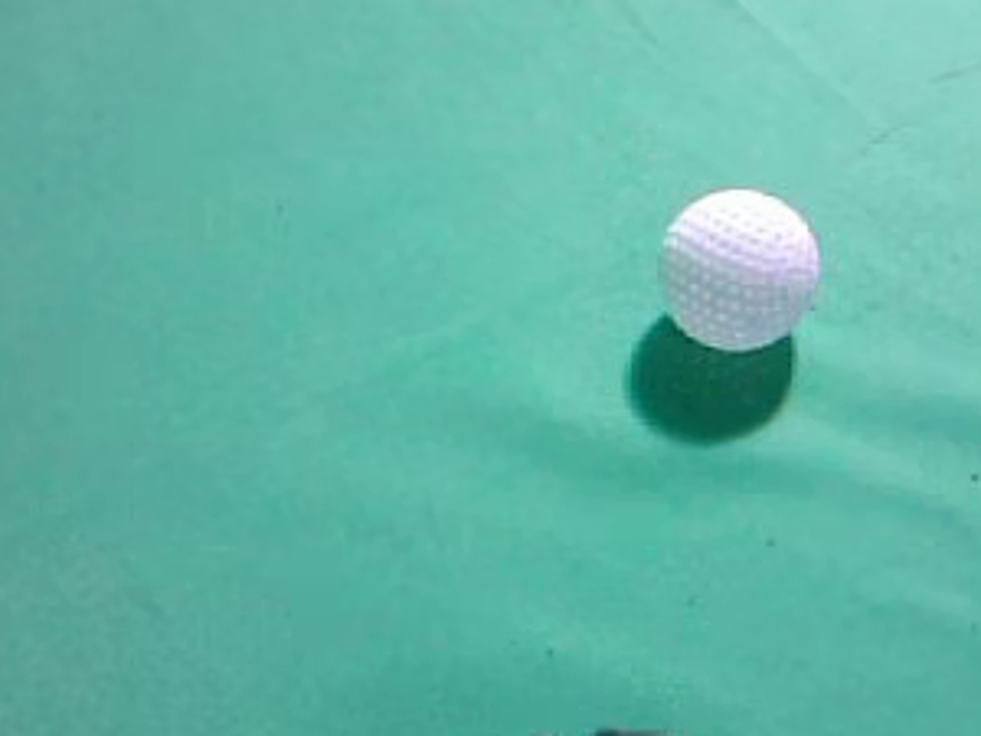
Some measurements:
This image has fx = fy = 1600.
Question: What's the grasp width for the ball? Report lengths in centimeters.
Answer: About 3.8 centimeters

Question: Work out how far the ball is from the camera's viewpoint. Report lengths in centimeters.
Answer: About 38.9 centimeters

